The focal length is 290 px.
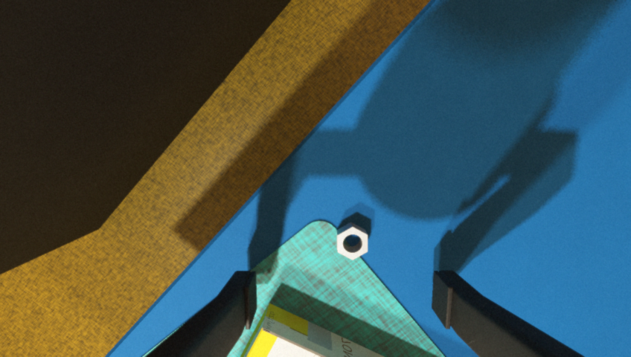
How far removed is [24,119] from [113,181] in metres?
0.486

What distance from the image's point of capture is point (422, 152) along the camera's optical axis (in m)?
0.157

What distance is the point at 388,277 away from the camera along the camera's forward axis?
169 millimetres

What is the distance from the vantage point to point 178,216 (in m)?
1.118

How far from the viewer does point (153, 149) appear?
3.237 ft

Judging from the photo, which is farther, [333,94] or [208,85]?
[333,94]

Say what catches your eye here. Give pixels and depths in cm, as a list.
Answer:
- nut (353, 249): 16.1 cm

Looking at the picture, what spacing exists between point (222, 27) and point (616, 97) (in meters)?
0.804

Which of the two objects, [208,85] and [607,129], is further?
[208,85]

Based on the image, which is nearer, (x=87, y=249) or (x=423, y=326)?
(x=423, y=326)

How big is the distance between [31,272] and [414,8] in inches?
68.86

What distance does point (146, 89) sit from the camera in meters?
0.687

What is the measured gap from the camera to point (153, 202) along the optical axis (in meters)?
1.110

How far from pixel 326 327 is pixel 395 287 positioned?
0.047m

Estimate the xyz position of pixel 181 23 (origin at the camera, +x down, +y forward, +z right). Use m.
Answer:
(-0.325, 0.613, -0.280)

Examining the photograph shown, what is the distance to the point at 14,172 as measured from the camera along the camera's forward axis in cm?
54.1

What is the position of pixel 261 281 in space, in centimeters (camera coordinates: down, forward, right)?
(5.9, 16.9, -3.1)

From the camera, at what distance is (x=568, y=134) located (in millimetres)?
156
